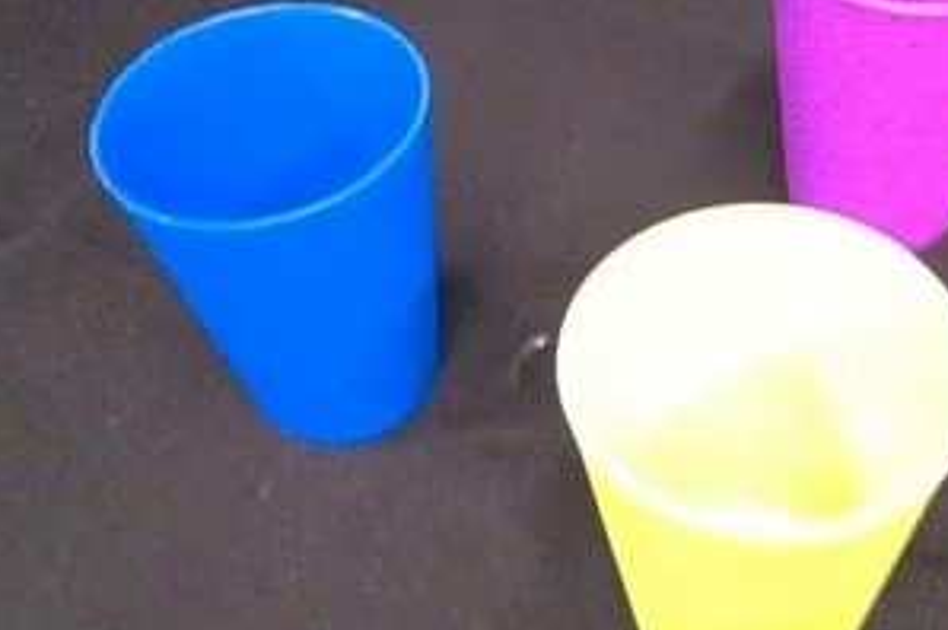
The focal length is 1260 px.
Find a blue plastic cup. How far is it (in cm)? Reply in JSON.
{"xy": [262, 141], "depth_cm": 27.0}
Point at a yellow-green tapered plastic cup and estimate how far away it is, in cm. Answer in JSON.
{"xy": [765, 364], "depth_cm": 22.9}
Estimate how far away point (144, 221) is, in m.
0.220
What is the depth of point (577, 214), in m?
0.327
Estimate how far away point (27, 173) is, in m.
0.348
